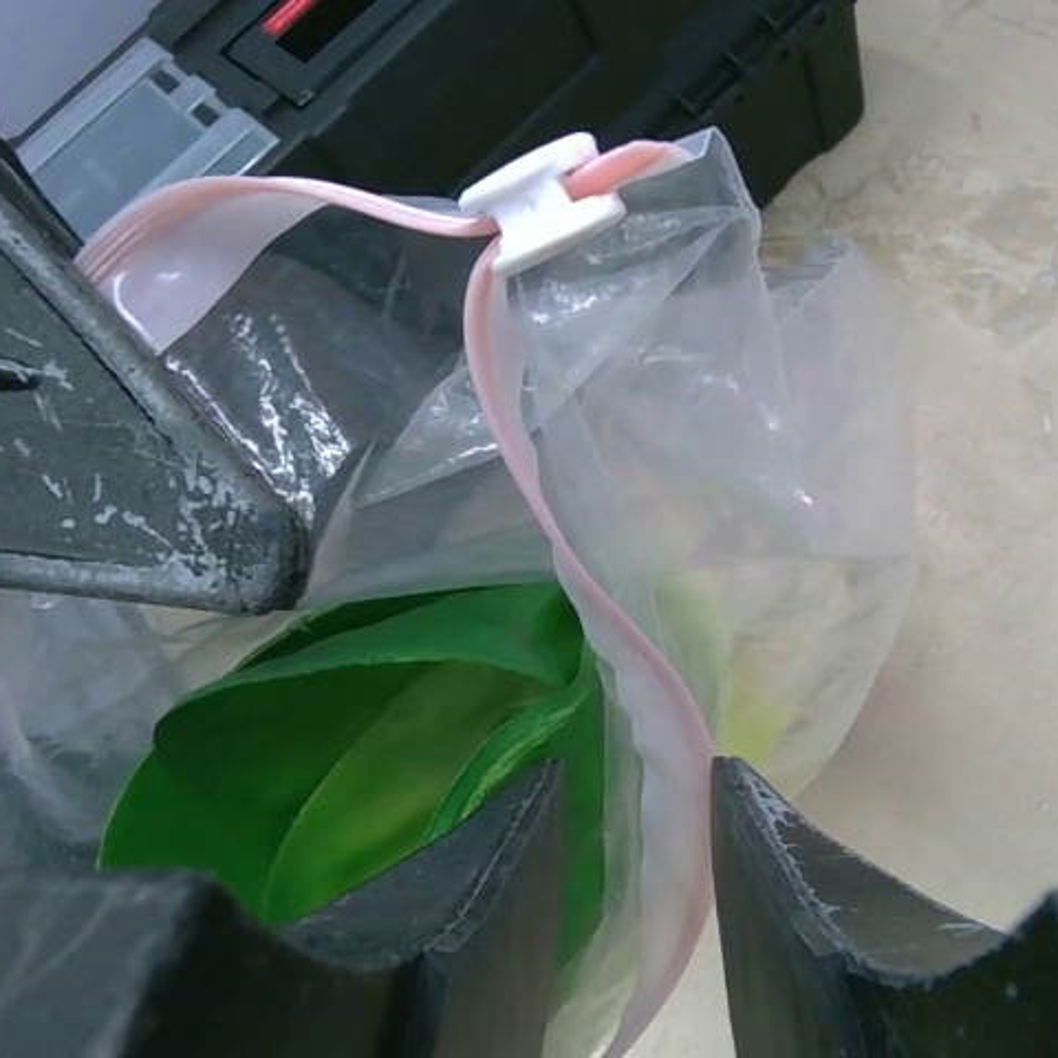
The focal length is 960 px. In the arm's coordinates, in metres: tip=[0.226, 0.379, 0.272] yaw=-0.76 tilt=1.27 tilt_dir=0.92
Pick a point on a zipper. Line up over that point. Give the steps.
Zipper: at (657, 684)
Where the gripper would land: (640, 784)
Error right in the picture ≈ 0.007 m
Error up in the picture ≈ 0.012 m
Picture right, in the arm's axes = (cos(yaw), sin(yaw)) = (cos(-0.76), sin(-0.76)) = (0.725, -0.689)
Picture up, in the arm's axes = (-sin(yaw), cos(yaw)) = (0.689, 0.725)
Move = error right * picture right + error up * picture up = 0.007 * (0.725, -0.689) + 0.012 * (0.689, 0.725) = (0.013, 0.004) m
New position = tip + move = (0.226, 0.379) + (0.013, 0.004) = (0.239, 0.383) m
Length of the move = sqrt(0.013^2 + 0.004^2) = 0.014 m
Lined up before the move (within 0.02 m)? 0.014 < 0.02, so yes
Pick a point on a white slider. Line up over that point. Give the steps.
White slider: at (545, 195)
Where the gripper would land: (640, 784)
Error right in the picture ≈ 0.009 m, after correcting for the viewing angle (in raw pixels, the point is left of the landing spot)
Error up in the picture ≈ 0.062 m
Picture right, in the arm's axes = (cos(yaw), sin(yaw)) = (cos(-0.76), sin(-0.76)) = (0.725, -0.689)
Picture up, in the arm's axes = (-sin(yaw), cos(yaw)) = (0.689, 0.725)
Move = error right * picture right + error up * picture up = 0.009 * (0.725, -0.689) + 0.062 * (0.689, 0.725) = (0.049, 0.039) m
New position = tip + move = (0.226, 0.379) + (0.049, 0.039) = (0.275, 0.418) m
Length of the move = sqrt(0.049^2 + 0.039^2) = 0.063 m
Lined up before the move (within 0.02 m)? 0.063 >= 0.02, so no
